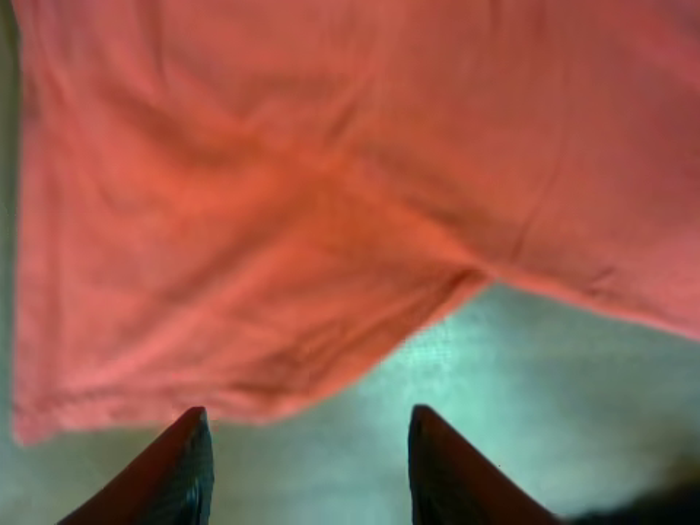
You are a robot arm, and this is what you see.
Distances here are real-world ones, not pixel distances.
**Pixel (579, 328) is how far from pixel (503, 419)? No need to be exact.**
7 cm.

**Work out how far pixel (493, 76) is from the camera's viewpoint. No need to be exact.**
21 cm.

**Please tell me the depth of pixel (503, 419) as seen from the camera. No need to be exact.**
29 cm.

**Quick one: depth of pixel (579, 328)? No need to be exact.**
29 cm.

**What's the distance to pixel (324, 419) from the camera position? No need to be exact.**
25 cm.

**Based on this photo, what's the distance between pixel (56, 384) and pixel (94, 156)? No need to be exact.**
10 cm.

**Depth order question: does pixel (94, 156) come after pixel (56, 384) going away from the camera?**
No.

